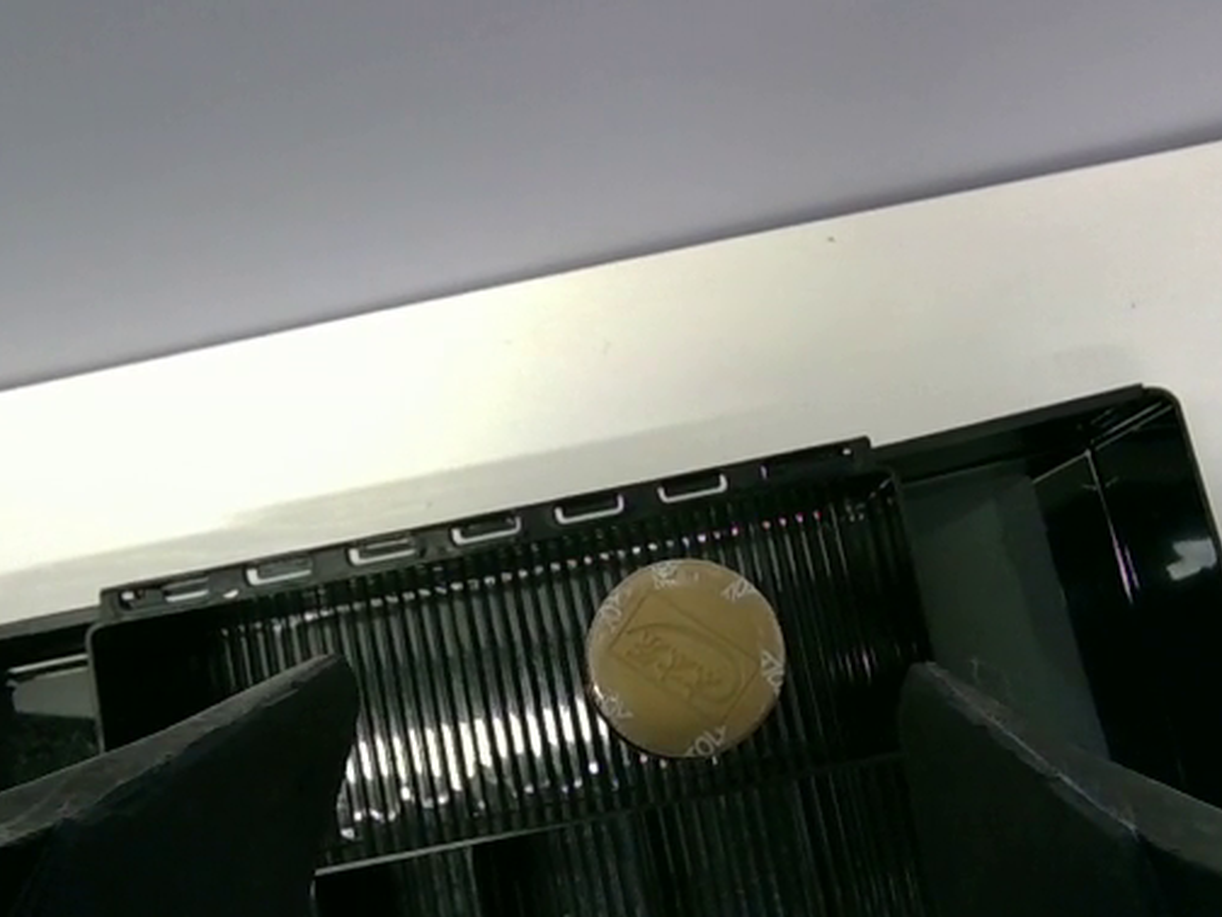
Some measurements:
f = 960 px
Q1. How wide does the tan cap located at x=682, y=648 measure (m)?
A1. 0.027 m

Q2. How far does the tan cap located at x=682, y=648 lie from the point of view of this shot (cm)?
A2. 13.3 cm

